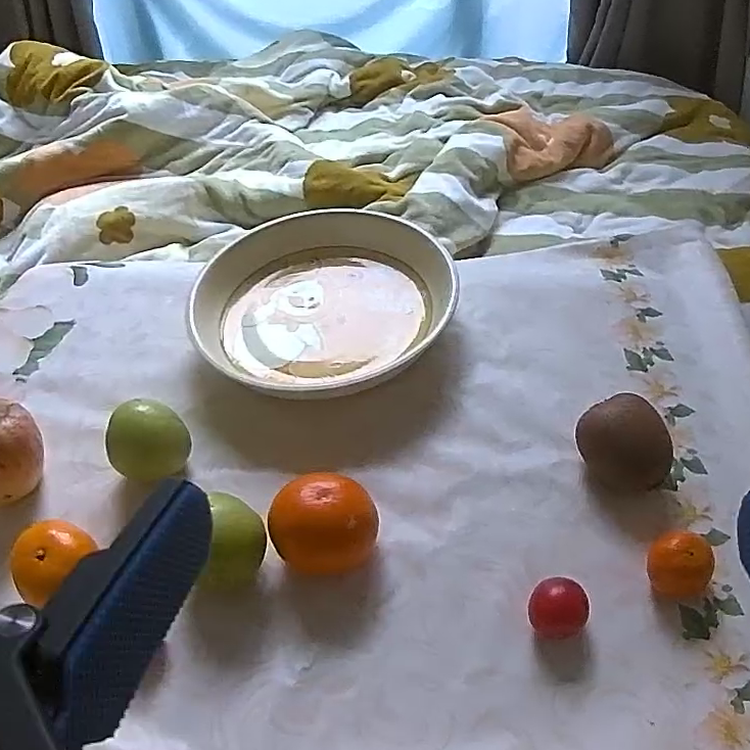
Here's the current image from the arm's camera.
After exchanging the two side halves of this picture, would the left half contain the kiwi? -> yes
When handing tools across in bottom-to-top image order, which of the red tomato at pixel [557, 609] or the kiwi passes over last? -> the kiwi
